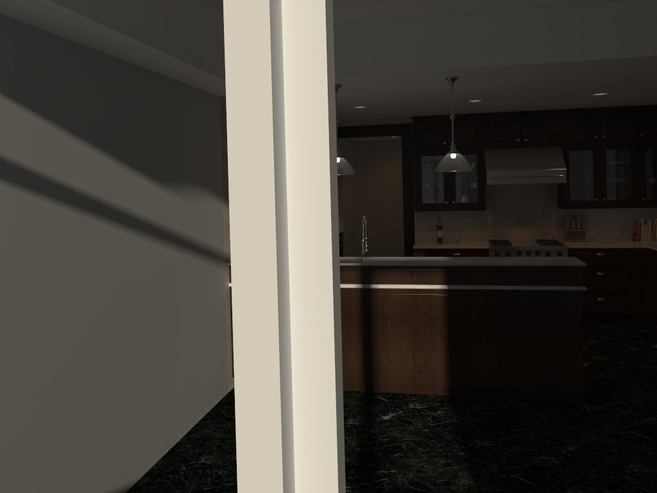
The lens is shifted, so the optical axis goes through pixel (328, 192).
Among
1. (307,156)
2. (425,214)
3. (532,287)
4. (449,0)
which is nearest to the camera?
(307,156)

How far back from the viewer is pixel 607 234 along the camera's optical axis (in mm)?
7306

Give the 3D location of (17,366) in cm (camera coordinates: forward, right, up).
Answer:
(245, -135, -75)

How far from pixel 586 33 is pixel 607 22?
0.16 m

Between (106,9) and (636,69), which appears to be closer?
(106,9)

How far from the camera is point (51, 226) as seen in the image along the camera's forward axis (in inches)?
105

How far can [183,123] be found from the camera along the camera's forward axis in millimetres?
4070

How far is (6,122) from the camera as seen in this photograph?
2.42 meters

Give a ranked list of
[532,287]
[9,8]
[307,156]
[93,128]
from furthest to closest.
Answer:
[532,287], [93,128], [9,8], [307,156]

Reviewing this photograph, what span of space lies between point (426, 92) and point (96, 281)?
3.60 m

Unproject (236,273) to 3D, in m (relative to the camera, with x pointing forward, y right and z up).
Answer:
(0.76, -0.12, -0.11)

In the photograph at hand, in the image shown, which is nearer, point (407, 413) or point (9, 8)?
point (9, 8)

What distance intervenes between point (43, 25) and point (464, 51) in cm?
294

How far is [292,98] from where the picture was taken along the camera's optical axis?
0.80 metres

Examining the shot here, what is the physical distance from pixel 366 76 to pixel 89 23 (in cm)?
245

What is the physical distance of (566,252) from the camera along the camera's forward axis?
6793 mm

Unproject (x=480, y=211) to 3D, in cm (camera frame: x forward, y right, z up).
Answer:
(762, 205, -25)

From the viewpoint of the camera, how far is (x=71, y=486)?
278 cm

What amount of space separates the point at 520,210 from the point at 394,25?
157 inches

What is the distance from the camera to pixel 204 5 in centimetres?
373

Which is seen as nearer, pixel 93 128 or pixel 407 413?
pixel 93 128

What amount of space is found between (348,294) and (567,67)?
2503mm

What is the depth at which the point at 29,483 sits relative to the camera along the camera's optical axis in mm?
2501
